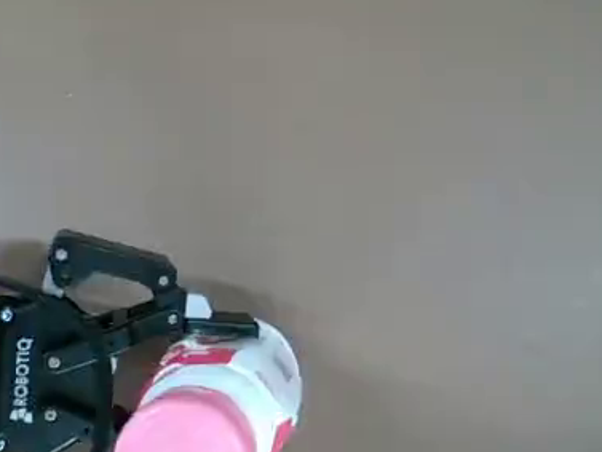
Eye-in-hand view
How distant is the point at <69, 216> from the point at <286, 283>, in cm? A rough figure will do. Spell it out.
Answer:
fourteen centimetres
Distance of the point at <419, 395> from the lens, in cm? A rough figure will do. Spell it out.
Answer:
thirty-seven centimetres
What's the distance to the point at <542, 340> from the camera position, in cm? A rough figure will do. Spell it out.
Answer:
thirty-eight centimetres
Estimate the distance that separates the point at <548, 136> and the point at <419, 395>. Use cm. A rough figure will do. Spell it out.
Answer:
eighteen centimetres
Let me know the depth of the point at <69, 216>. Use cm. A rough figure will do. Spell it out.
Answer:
thirty-eight centimetres
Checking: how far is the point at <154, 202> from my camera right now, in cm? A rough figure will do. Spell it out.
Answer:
thirty-eight centimetres
